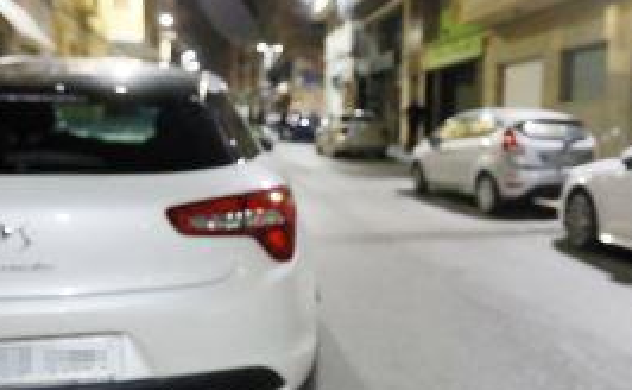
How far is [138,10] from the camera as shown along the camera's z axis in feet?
106

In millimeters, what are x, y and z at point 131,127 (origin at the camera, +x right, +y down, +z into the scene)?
(-778, -294, 3139)

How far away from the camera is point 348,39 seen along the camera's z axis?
1439 inches

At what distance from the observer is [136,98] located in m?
2.83

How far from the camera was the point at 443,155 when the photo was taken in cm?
1097

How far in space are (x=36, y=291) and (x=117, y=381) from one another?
0.38 m

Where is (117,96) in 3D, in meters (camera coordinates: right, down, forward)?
(-0.75, -0.38, 2.81)

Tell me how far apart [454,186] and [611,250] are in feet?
13.0

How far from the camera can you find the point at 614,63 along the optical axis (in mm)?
12457

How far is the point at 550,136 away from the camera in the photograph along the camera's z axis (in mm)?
9208

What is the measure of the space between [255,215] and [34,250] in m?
0.70

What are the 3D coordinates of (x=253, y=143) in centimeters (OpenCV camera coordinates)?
(-28, -25, 338)

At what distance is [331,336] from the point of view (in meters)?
4.46

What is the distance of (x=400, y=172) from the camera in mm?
16765

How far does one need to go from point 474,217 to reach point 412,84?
17.3 metres

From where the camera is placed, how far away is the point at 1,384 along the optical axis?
88.8 inches

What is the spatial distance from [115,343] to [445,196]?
1008 cm

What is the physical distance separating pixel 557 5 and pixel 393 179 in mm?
5423
